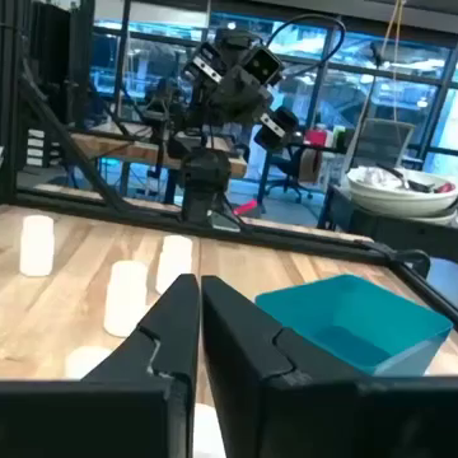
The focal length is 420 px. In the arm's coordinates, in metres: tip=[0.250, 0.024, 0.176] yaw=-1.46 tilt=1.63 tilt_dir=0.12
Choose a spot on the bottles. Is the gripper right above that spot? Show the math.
Bottles: pixel (126, 297)
Going straight down, the gripper lands: below the picture
Error right in the picture ≈ -0.036 m
Error up in the picture ≈ 0.279 m
Picture right, in the arm's axes = (cos(yaw), sin(yaw)) = (cos(-1.46), sin(-1.46)) = (0.111, -0.994)
Picture up, in the arm's axes = (-sin(yaw), cos(yaw)) = (0.994, 0.111)
Move = error right × picture right + error up × picture up = -0.036 × (0.111, -0.994) + 0.279 × (0.994, 0.111) = (0.273, 0.067) m
New position = tip + move = (0.250, 0.024) + (0.273, 0.067) = (0.523, 0.091) m
Length of the move = √(0.273² + 0.067²) = 0.281 m
Lined up (within 0.02 m)? 0.281 ≥ 0.02, so no
